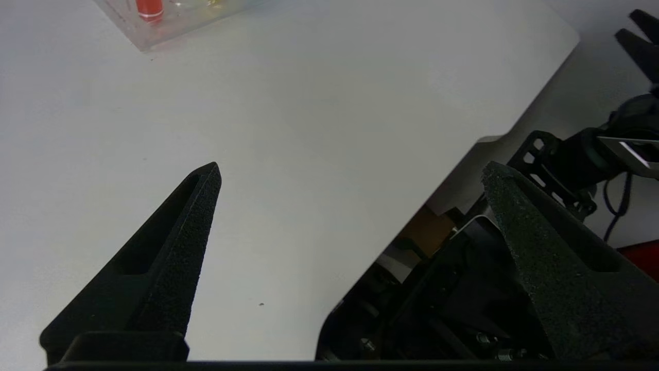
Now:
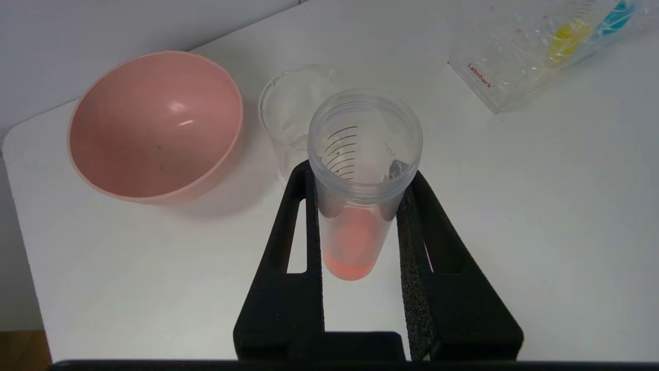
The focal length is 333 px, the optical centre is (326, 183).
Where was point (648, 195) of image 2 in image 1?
[296, 124]
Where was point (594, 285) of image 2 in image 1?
[234, 213]
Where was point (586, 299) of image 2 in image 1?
[223, 227]
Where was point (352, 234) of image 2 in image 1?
out of view
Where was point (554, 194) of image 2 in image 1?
[204, 128]
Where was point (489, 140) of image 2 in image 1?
[136, 77]
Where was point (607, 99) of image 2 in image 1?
[271, 41]
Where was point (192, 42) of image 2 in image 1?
out of view
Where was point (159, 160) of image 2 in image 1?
out of view
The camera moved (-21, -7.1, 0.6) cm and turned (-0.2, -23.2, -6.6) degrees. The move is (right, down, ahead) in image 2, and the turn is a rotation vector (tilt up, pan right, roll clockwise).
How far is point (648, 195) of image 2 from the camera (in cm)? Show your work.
Same point in image 1: (296, 124)
Lens distortion: small
Corrected for the turn = (296, 124) rotated by (0.2, 23.2, 6.6) degrees = (442, 125)
Disparity in x = 442 - 648 = -206 px
Pixels from centre = 442 - 326 = 116 px
Depth = (focal length * move right - pixels from centre * move ahead) / disparity = (333 * (-21) - 116 * 0.6) / (-206) = (-6993 - 69.6) / (-206) = -7062.6 / (-206) = 34.3 cm
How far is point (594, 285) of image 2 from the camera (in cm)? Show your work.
Same point in image 1: (234, 213)
Lens distortion: small
Corrected for the turn = (234, 213) rotated by (0.2, 23.2, 6.6) degrees = (368, 208)
Disparity in x = 368 - 594 = -226 px
Pixels from centre = 368 - 326 = 42 px
Depth = (focal length * move right - pixels from centre * move ahead) / disparity = (333 * (-21) - 42 * 0.6) / (-226) = (-6993 - 25.2) / (-226) = -7018.2 / (-226) = 31.1 cm
